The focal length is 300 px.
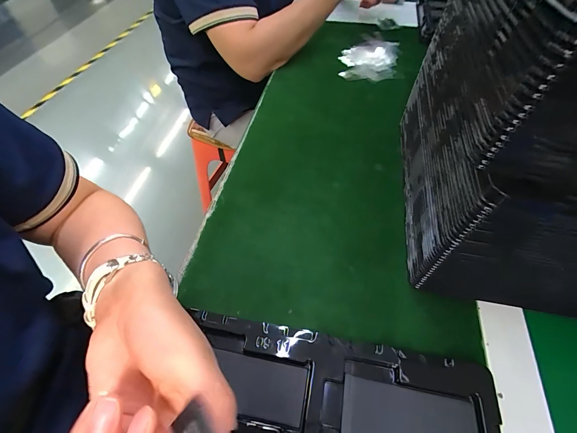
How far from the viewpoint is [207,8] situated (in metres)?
0.524

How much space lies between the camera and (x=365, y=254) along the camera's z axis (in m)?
0.339

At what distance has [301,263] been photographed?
1.075ft

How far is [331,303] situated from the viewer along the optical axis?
0.300 meters

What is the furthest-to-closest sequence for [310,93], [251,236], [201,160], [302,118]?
[201,160] → [310,93] → [302,118] → [251,236]

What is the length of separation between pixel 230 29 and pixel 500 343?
59.0 cm

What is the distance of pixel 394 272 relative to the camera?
0.320 meters

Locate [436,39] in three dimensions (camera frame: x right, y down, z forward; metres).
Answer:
(0.167, -0.199, 0.341)

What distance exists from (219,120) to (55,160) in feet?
1.738

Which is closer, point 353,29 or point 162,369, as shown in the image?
point 162,369

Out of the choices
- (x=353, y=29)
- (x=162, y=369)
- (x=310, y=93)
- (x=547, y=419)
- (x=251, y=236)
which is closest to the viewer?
(x=162, y=369)

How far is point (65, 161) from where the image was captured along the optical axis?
0.976 ft

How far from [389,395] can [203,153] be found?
0.862 m

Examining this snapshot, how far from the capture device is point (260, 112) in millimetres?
483

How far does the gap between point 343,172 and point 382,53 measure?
1.128ft

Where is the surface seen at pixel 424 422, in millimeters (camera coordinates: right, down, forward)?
(104, 156, 230)

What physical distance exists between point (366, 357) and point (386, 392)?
0.029m

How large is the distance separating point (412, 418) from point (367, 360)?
0.049 metres

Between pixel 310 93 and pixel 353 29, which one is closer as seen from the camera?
pixel 310 93

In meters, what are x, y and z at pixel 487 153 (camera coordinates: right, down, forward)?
(0.126, -0.040, 0.192)

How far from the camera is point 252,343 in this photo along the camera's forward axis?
259mm

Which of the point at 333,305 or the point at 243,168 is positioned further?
the point at 243,168

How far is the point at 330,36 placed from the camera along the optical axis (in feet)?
2.375
